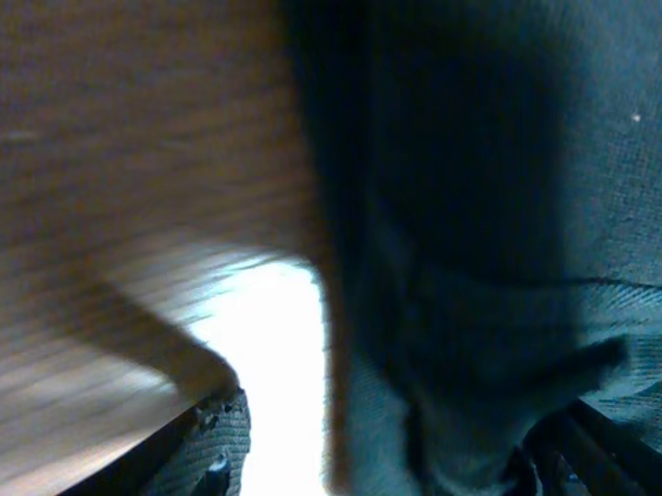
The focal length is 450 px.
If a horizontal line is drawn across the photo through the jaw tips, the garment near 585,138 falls above it.
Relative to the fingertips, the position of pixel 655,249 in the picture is higher.
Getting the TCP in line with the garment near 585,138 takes 32 millimetres to the right and 57 millimetres up.
